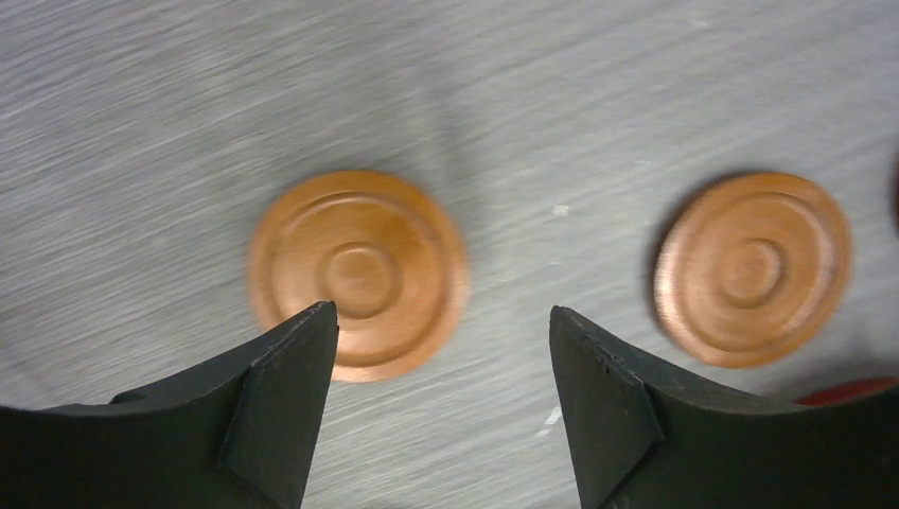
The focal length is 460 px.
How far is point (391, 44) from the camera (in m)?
0.213
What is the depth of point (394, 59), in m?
0.214
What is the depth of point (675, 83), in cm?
22.7
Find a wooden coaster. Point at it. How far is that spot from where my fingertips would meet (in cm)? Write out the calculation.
Where the fingertips would meet: pixel (441, 312), depth ≈ 14.9 cm
Wooden coaster: pixel (357, 243), depth ≈ 22.6 cm
Forward = object depth − fingertip depth = 22.6 − 14.9 = 7.7 cm
Right of the fingertips ≈ -4.3 cm
Down from the fingertips ≈ -2.5 cm
Distance = √(forward² + right² + down²) = √(7.7² + (-4.3)² + (-2.5)²) = 9.2 cm
